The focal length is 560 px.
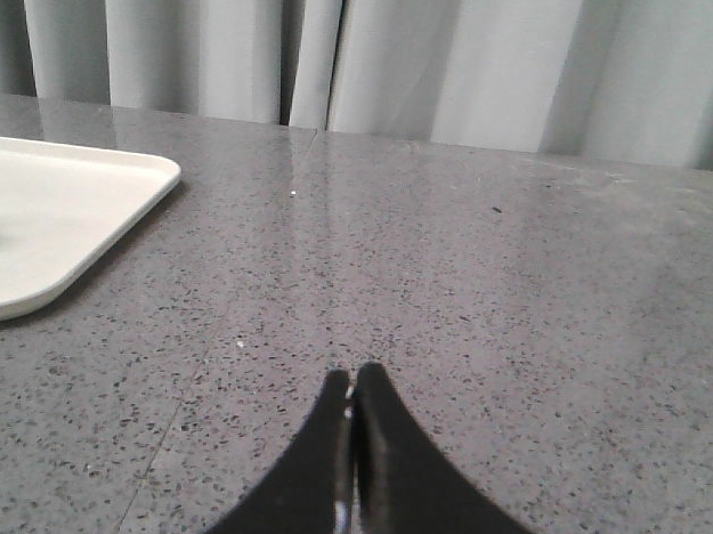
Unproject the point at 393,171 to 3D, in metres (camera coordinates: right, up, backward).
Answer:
(0.033, 0.087, -0.509)

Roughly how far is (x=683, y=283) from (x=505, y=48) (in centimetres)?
33.4

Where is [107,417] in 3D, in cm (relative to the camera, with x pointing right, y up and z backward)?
(-9.4, -5.6, -21.4)

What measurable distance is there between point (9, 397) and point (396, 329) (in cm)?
16.9

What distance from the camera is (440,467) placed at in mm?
77

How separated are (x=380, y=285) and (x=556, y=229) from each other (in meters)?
0.176

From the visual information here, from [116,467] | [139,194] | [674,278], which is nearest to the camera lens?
[116,467]

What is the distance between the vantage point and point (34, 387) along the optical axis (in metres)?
0.224

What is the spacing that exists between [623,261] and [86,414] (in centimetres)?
33.6

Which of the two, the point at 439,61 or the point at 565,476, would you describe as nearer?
the point at 565,476

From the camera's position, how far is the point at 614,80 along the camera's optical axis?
2.027 ft

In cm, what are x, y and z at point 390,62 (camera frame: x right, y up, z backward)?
(3.6, 21.7, -59.3)

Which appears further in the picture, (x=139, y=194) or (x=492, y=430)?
(x=139, y=194)

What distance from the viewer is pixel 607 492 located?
20.7 centimetres

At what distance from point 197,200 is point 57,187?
0.312 feet

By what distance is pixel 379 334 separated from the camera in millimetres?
279

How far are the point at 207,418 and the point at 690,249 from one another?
1.213ft

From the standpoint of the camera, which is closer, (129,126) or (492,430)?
(492,430)

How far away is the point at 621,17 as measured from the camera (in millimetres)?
589

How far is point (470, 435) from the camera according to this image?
0.225 meters

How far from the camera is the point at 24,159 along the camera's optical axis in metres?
0.431

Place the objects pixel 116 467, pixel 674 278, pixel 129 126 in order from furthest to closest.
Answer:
pixel 129 126 > pixel 674 278 > pixel 116 467

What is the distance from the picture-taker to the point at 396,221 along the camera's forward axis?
0.410m
